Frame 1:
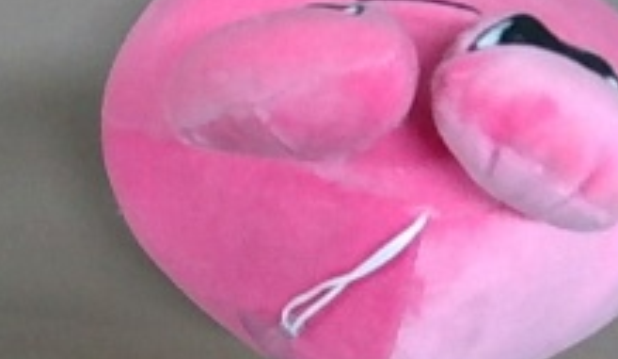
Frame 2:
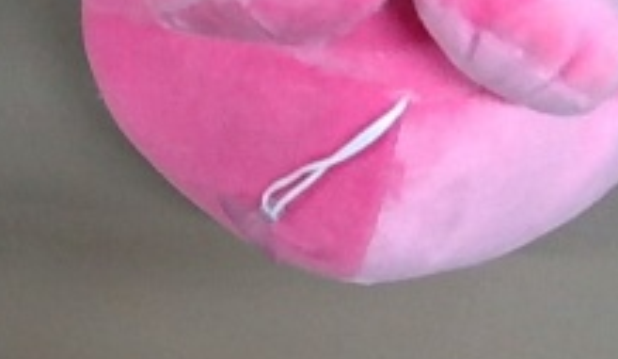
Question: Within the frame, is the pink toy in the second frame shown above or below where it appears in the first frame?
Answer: above

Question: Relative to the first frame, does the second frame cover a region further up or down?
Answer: down

